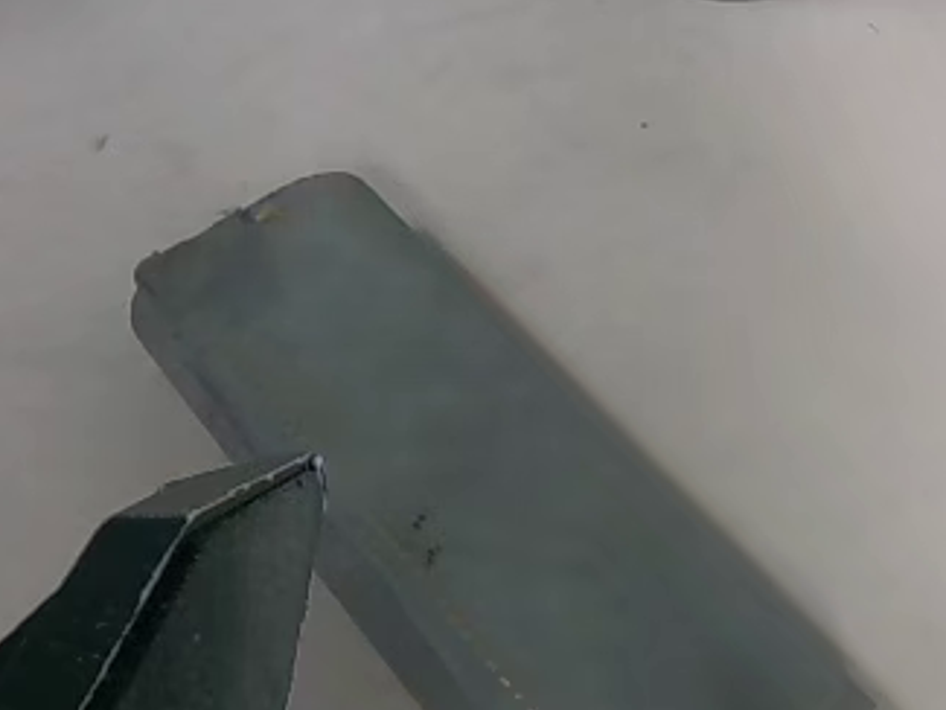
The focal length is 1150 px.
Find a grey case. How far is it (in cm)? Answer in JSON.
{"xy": [627, 685], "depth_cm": 17.9}
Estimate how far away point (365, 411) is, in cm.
20.6
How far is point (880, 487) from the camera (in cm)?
22.2
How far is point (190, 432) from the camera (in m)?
0.225
